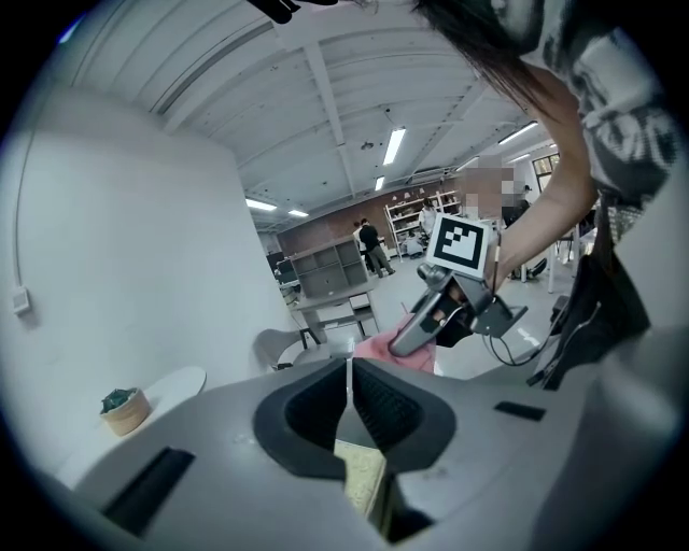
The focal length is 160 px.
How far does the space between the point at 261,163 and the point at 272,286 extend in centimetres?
198.1

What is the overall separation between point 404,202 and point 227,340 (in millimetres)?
5340

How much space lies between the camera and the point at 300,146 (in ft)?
6.749

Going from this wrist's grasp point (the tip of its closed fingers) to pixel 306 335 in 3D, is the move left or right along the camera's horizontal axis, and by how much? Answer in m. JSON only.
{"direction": "left", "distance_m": 0.416}

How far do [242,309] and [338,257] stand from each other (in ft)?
4.046

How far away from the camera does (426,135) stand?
2498mm

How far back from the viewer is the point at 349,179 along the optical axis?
3709 millimetres

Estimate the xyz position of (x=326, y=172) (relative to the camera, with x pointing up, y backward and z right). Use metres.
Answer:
(2.333, -3.274, -0.432)

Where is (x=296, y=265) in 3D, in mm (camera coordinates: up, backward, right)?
(149, -2167, -677)

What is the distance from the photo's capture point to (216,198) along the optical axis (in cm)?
122.7

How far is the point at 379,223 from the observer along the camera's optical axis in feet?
15.798

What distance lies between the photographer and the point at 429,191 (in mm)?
4599

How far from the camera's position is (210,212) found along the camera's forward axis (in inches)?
44.63

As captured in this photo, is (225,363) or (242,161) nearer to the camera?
(225,363)

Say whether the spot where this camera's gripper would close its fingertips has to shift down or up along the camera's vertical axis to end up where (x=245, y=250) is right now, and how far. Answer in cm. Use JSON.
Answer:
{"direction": "up", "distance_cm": 32.3}

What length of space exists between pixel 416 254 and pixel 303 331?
4297 mm

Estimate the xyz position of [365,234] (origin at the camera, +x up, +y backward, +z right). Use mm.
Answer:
(1013, -3805, 469)

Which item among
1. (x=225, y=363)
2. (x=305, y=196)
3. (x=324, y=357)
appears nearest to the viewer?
(x=225, y=363)

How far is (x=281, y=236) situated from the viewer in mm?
5092

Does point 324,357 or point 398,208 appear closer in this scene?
point 324,357

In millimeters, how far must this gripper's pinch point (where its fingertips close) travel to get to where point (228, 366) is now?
1335

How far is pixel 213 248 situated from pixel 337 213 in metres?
4.231

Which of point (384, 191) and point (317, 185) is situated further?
point (384, 191)

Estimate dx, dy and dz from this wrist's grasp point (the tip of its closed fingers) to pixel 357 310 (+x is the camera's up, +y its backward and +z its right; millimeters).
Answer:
(-364, -1822, 137)

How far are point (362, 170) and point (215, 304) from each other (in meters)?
4.138

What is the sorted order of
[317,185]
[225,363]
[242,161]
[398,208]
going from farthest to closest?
[398,208] > [317,185] > [242,161] > [225,363]

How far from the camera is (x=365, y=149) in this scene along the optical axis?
2086 millimetres
